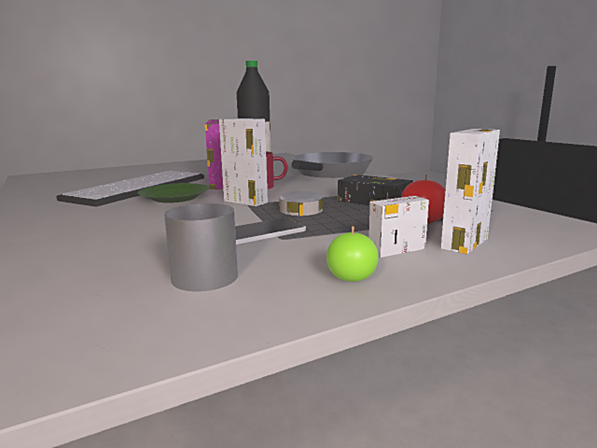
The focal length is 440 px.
Distance of the pan @ <331, 168> from the lens? A rough figure will do.
~1205 mm
I want to know how far the spot at pixel <246, 139> is from the phone @ <267, 230>. A rough figure will do.
~247 mm
Depth reading at the spot at pixel <504, 412>? A rough figure will do.
~1309 mm
What's the range from the camera to the phone @ <267, 230>? A rough figure will do.
~732 mm
Would you say the mug @ <201, 246> or the box @ <243, 161> is farther from the camera?
the box
Going by depth from the camera, is the spot at pixel <593, 324> the nearer one relative to the spot at pixel <388, 206>?
nope
